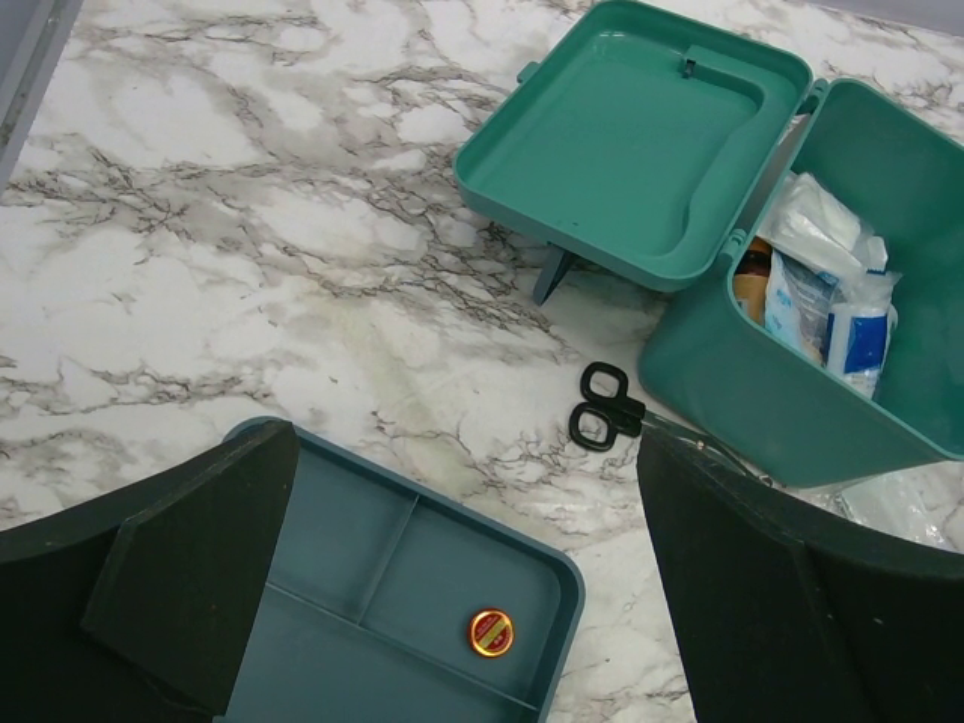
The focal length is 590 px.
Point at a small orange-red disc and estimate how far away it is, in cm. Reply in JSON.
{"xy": [490, 631], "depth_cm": 32.8}
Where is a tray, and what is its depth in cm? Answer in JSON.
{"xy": [383, 573], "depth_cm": 33.4}
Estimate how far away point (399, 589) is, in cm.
33.2
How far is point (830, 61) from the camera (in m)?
0.579
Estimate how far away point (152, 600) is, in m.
0.087
